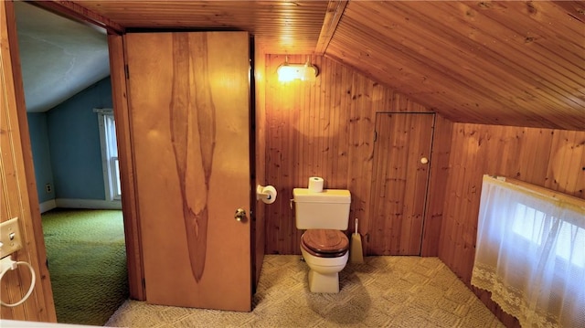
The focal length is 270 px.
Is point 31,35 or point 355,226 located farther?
point 355,226

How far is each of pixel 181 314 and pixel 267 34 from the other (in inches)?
83.5

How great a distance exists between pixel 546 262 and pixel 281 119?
2.17 metres

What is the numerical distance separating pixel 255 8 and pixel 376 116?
5.38ft

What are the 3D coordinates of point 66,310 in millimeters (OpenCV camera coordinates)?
(-1594, 1030, 1918)

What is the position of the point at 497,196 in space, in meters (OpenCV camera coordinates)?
(1.46, 0.23, 1.94)

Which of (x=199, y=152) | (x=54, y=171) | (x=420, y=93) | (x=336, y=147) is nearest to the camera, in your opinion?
(x=199, y=152)

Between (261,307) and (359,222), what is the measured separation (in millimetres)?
1296

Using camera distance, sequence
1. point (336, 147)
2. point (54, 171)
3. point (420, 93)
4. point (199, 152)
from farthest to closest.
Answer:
1. point (54, 171)
2. point (336, 147)
3. point (420, 93)
4. point (199, 152)

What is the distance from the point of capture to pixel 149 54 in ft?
5.79

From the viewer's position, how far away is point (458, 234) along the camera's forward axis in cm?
254

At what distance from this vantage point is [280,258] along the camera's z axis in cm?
285

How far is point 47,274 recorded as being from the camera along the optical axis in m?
1.09

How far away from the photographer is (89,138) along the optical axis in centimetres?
369

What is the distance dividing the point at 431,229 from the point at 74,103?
15.2ft

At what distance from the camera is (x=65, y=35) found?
2.06m

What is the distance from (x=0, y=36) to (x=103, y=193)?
3524mm

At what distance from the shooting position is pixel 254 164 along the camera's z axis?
2047 mm

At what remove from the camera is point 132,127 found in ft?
6.16

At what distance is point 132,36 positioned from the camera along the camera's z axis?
175 cm

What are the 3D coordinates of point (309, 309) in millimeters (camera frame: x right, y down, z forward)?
(131, 1125, 2107)

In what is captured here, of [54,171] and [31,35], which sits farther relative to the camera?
[54,171]
